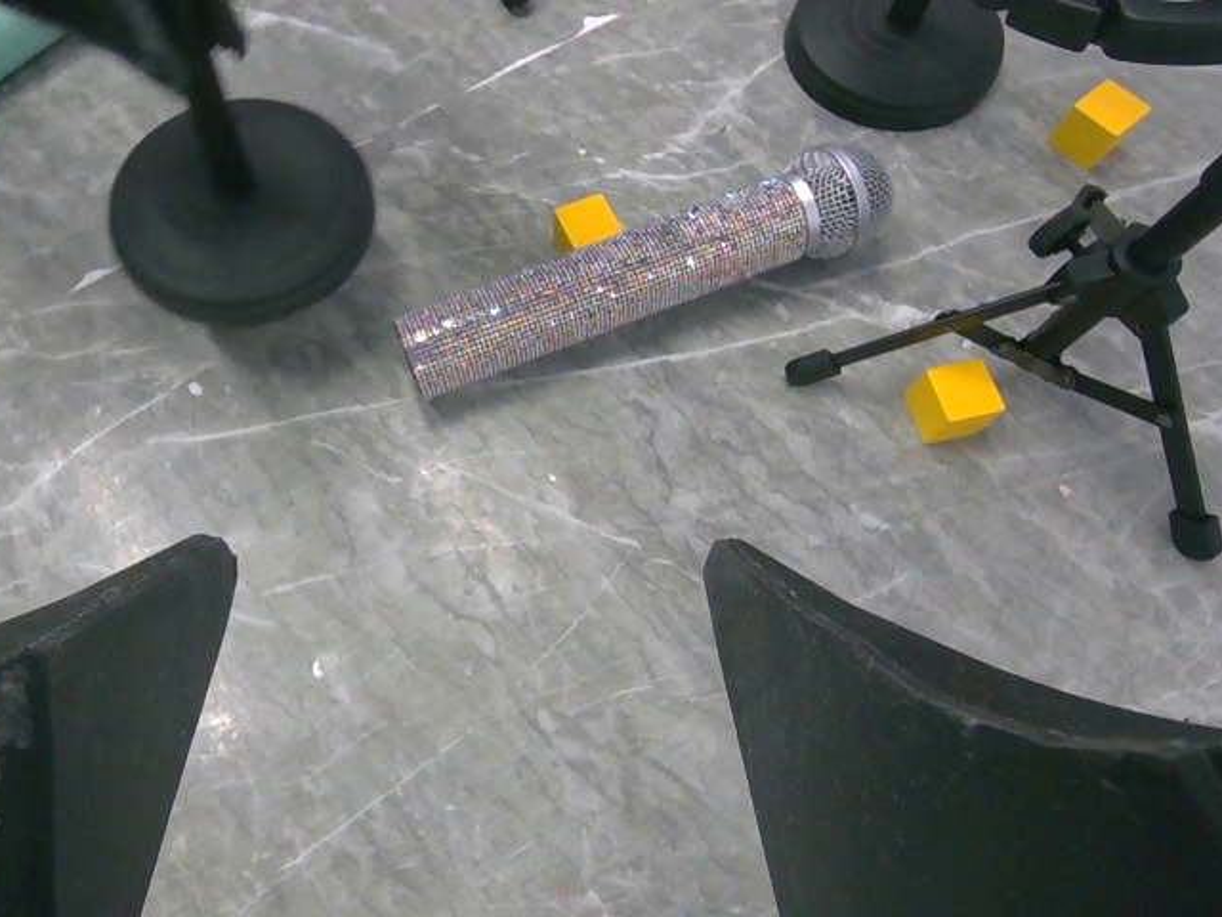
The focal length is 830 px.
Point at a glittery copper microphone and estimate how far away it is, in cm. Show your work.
Position in the image: (808, 214)
Edge pixels: (413, 371), (886, 177)
Size in the image = sqrt((886 - 413)^2 + (371 - 177)^2) = 511 px
Actual size: about 22.2 cm
Distance = focal length * actual size / size in the image = 830 * 22.2 / 511 = 36.1 cm
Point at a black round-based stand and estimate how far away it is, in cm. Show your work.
Position in the image: (892, 62)
Edge pixels: (789, 65), (999, 65)
Size in the image = 999 - 789 = 210 px
Actual size: about 10.4 cm
Distance = focal length * actual size / size in the image = 830 * 10.4 / 210 = 41.1 cm
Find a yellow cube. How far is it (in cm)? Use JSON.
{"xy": [1112, 109], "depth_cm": 39.2}
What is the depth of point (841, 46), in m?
0.427
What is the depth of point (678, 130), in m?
0.431
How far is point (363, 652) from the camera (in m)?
0.340
